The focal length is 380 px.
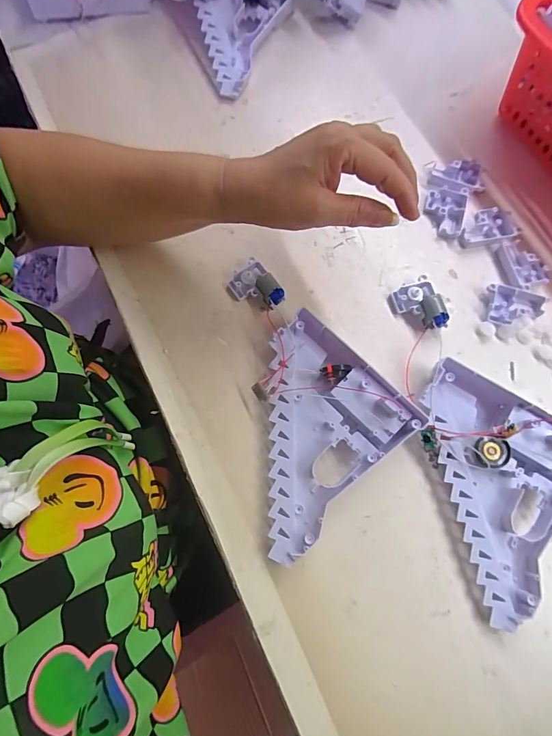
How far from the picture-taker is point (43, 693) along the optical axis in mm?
171

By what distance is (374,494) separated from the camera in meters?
0.312

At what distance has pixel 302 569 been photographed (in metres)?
0.290

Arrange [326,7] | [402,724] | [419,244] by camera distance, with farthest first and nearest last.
[326,7] → [419,244] → [402,724]

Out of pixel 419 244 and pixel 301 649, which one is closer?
pixel 301 649

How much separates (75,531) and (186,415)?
0.406 feet

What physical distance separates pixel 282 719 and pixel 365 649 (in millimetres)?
486

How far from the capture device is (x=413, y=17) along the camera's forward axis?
0.481 meters

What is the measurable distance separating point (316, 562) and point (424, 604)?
3.39 inches

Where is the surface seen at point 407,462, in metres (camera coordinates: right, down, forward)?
(0.107, 0.079, 0.320)

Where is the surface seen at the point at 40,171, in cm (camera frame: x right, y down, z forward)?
(-18.3, -15.0, 28.6)

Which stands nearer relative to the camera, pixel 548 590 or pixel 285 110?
pixel 548 590

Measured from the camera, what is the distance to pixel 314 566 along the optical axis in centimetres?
29.1

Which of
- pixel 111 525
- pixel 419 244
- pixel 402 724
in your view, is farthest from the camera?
pixel 419 244

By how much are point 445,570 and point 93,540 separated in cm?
26.0

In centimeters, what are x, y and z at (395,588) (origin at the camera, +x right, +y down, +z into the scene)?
(9.0, 17.1, 29.2)

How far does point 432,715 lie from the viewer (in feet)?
0.887

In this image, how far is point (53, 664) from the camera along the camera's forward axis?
0.181 metres

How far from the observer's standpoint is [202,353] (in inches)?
13.18

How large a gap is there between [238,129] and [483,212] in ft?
0.916

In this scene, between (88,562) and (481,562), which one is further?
(481,562)

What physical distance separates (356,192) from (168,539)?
1.056 feet

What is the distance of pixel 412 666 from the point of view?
27.8 cm
